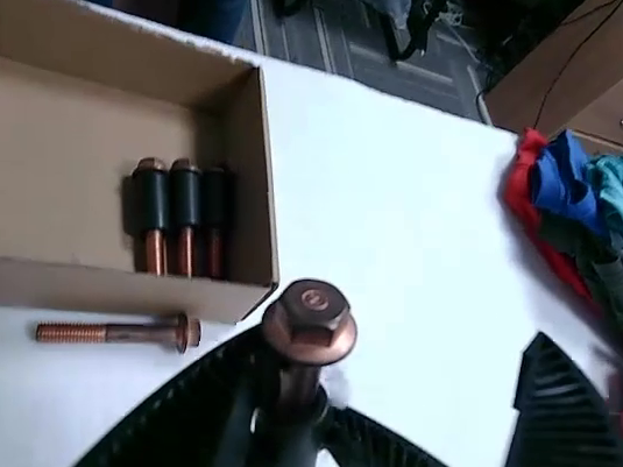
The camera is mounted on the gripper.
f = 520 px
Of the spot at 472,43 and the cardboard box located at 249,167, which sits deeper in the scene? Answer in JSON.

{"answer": "spot at 472,43"}

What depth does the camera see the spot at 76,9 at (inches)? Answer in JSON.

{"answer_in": 11.5}

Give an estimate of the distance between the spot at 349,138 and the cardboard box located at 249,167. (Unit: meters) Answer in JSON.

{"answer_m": 0.137}

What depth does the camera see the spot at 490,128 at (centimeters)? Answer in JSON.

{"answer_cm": 54.6}

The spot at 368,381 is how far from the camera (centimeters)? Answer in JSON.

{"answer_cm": 32.3}

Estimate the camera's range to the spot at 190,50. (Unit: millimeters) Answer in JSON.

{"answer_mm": 321}

